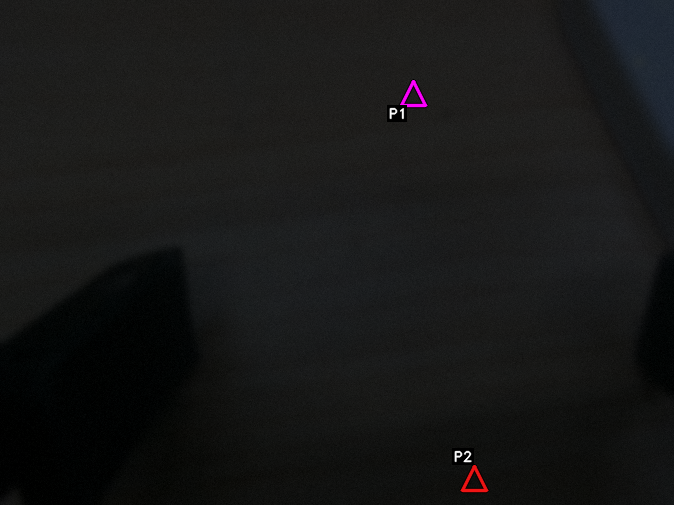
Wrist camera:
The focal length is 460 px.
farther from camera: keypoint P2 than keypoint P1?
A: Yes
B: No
B: No
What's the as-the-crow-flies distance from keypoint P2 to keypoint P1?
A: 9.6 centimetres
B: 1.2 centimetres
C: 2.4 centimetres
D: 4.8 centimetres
A: 9.6 centimetres
